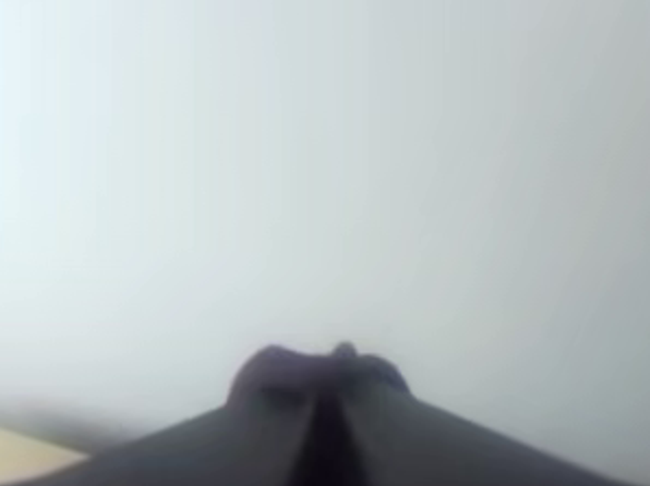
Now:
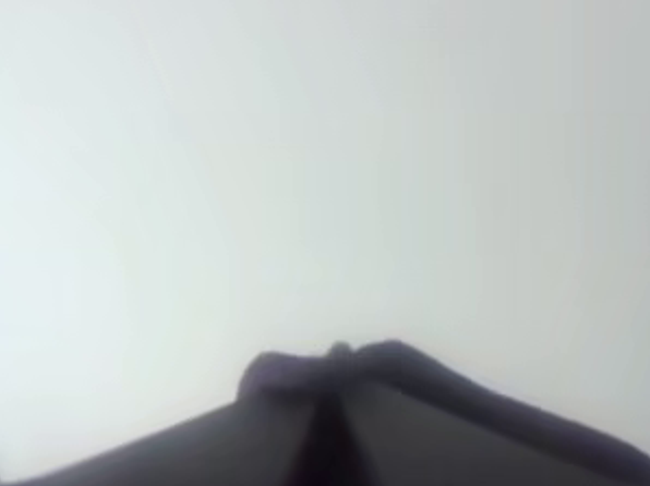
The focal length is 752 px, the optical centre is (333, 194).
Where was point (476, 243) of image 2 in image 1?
[368, 10]
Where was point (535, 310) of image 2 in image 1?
[430, 91]
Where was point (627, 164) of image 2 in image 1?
out of view
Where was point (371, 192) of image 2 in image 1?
out of view
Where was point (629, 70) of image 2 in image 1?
out of view
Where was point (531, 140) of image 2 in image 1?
out of view
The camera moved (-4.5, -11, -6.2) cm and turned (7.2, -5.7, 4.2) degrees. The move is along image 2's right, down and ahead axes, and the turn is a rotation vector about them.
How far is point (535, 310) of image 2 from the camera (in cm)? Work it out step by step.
Same point in image 1: (430, 91)
Lens distortion: too large to triangulate
Depth ≈ 60.3 cm
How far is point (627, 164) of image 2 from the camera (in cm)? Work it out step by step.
Same point in image 1: out of view, so can't triangulate
Depth ≈ 53.1 cm
